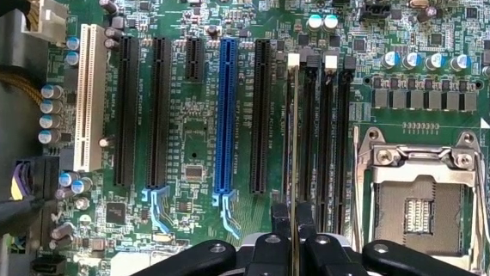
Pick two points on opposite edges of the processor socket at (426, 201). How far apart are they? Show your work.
True size ≈ 7.6 cm
Edges: (354, 199), (485, 204)
Apparent size = √((485 - 354)² + (204 - 199)²) = 131 px
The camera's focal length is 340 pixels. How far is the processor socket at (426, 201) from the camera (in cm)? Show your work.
Distance = focal length × true size / apparent size = 340 × 7.6 / 131 = 19.7 cm
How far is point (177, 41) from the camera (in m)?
0.208
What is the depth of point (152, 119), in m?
0.199
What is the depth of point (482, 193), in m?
0.193
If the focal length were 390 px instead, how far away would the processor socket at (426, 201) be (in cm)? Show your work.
Distance = focal length × true size / apparent size = 390 × 7.6 / 131 = 22.6 cm
